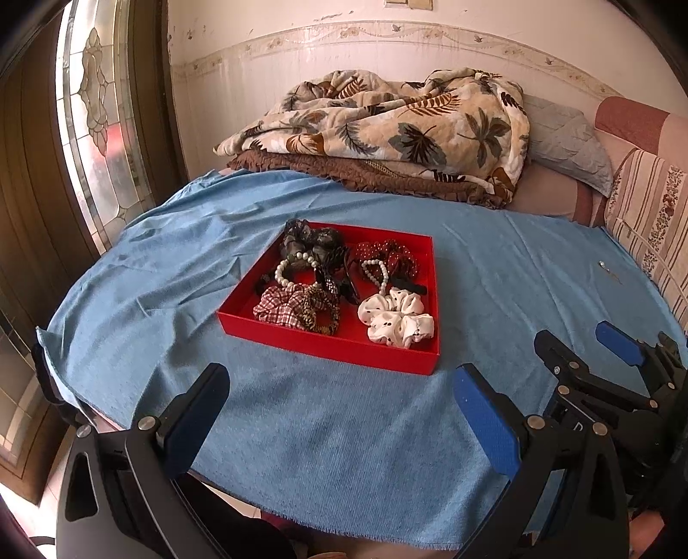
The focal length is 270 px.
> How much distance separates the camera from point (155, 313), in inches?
12.1
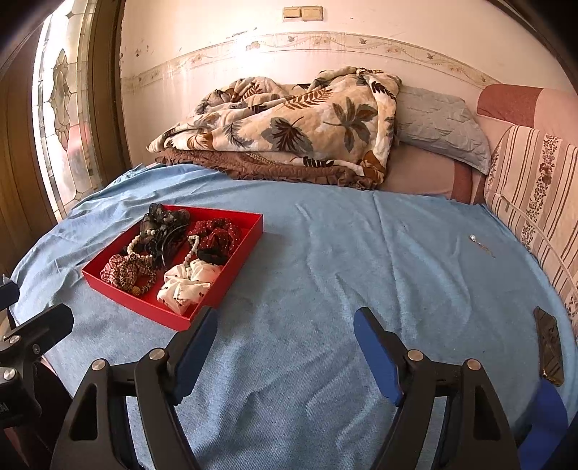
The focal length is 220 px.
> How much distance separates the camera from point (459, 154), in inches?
19.1
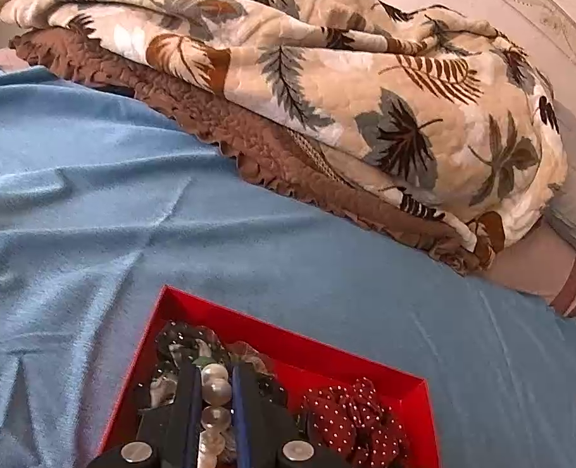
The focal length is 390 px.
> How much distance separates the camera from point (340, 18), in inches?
22.0
